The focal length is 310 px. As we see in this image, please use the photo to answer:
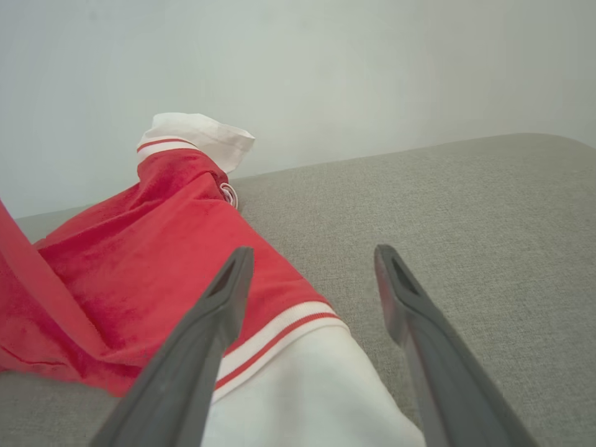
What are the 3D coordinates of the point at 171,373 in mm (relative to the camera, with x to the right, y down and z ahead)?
(-27, 32, 65)

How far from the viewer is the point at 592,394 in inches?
4.97

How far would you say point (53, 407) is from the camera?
185 mm

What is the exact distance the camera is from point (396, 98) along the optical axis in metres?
0.541

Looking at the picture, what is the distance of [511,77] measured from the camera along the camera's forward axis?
1.666 ft

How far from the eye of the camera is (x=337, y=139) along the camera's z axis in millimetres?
583

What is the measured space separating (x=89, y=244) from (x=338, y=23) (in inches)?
18.34

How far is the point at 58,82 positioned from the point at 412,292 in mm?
705

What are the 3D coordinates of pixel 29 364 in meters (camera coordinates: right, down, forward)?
(-0.176, 0.092, 0.202)

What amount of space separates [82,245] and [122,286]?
0.281 ft

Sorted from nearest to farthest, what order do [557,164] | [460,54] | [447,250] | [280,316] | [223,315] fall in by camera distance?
[223,315]
[280,316]
[447,250]
[557,164]
[460,54]

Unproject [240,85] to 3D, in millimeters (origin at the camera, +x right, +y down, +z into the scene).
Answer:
(-96, -235, 550)

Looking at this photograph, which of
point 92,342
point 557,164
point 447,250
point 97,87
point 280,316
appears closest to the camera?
point 280,316

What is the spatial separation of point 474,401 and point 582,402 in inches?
5.20

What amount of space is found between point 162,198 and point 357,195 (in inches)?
7.72

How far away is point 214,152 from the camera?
36.0cm

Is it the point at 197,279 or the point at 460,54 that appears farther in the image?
the point at 460,54

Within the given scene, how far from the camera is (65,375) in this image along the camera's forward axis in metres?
0.197

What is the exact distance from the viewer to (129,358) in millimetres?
182

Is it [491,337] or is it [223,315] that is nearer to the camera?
[223,315]

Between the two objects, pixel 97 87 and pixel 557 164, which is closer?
pixel 557 164

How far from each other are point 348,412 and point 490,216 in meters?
0.206

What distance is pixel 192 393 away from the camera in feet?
0.209
